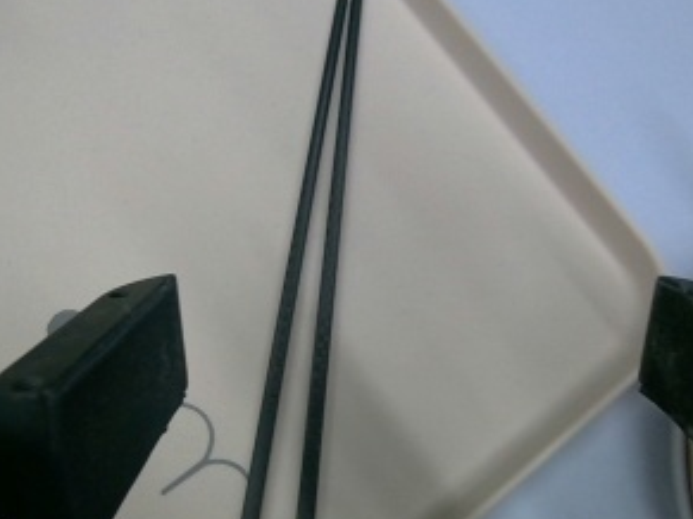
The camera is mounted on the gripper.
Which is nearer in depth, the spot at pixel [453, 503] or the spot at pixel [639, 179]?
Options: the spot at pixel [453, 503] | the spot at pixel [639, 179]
the spot at pixel [453, 503]
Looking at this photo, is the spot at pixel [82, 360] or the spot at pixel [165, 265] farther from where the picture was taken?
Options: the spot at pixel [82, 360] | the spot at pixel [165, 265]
the spot at pixel [165, 265]
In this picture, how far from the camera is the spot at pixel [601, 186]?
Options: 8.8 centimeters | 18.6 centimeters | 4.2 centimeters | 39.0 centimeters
18.6 centimeters
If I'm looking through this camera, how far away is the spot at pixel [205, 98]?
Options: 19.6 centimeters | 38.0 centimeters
19.6 centimeters
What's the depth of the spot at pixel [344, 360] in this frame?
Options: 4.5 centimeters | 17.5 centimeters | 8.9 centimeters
17.5 centimeters
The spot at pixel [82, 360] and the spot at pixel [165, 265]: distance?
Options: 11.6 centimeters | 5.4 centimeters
11.6 centimeters
